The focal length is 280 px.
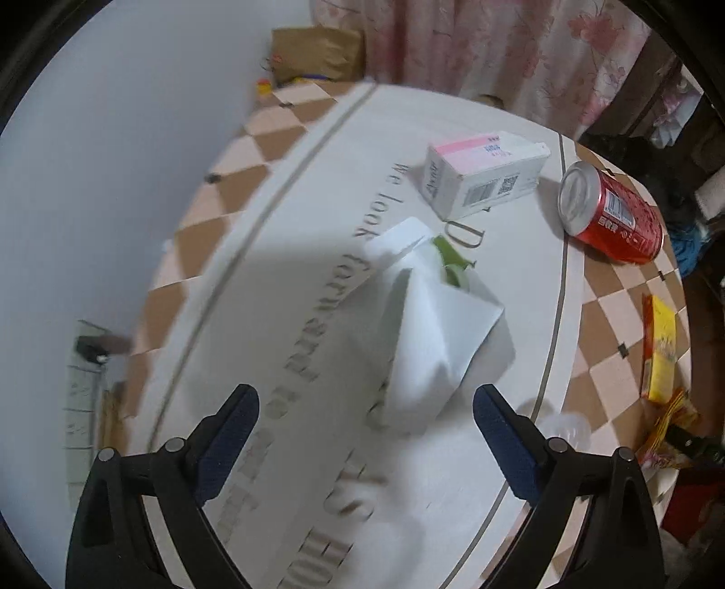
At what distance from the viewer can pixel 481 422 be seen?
9.7 cm

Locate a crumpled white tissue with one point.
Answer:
(426,335)

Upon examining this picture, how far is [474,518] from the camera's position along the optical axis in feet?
0.396

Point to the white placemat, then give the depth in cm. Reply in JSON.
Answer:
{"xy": [316, 190], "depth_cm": 18.7}

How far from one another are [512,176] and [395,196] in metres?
0.086

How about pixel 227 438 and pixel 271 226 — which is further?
pixel 271 226

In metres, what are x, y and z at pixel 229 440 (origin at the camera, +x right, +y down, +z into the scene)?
(-0.045, 0.045, 0.078)

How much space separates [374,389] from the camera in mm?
147

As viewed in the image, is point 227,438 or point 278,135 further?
point 278,135

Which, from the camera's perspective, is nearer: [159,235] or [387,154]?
[387,154]

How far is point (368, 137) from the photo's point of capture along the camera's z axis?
0.675ft

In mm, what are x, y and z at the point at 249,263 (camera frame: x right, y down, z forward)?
(-76, -28, 169)

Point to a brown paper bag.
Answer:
(316, 52)

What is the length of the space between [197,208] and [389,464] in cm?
22.7

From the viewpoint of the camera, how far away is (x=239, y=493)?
125 mm

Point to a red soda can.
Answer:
(607,212)

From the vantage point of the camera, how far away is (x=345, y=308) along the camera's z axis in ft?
0.526

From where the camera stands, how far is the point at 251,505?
0.405 ft

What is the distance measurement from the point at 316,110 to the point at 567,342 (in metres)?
0.294

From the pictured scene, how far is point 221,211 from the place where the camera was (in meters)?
0.183

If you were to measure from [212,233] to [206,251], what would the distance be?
0.048 feet
